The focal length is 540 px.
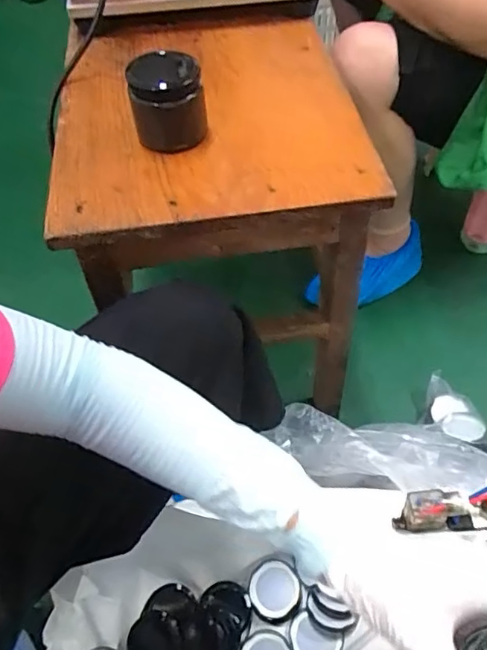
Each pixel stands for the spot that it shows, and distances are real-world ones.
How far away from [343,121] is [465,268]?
56.8cm

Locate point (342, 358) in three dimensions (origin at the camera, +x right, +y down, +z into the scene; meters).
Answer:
(0.124, 0.042, 0.674)

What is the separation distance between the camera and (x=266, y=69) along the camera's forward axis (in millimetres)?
589

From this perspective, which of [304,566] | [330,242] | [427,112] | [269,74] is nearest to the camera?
[304,566]

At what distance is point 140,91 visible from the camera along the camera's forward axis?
1.528 feet

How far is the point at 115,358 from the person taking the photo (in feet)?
1.21

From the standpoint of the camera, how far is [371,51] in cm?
67.6

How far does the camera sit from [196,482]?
35.1 centimetres

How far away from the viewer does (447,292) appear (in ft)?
3.17

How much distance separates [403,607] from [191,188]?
1.167ft

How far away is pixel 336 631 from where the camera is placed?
2.136ft

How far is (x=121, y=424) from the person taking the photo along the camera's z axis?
13.82 inches

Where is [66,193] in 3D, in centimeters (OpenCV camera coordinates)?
(-15.2, -11.4, 47.0)

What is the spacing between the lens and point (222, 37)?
0.63 meters

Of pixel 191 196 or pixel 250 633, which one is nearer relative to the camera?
pixel 191 196

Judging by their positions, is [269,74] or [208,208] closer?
[208,208]

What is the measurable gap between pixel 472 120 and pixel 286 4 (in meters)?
0.29

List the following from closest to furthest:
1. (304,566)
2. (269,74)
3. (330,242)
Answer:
(304,566) → (330,242) → (269,74)

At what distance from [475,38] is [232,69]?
1.042ft

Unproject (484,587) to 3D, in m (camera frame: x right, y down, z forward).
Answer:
(0.146, 0.158, 0.324)

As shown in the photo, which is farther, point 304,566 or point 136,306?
point 136,306

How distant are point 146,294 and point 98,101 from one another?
0.776 feet

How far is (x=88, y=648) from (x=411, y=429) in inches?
18.56
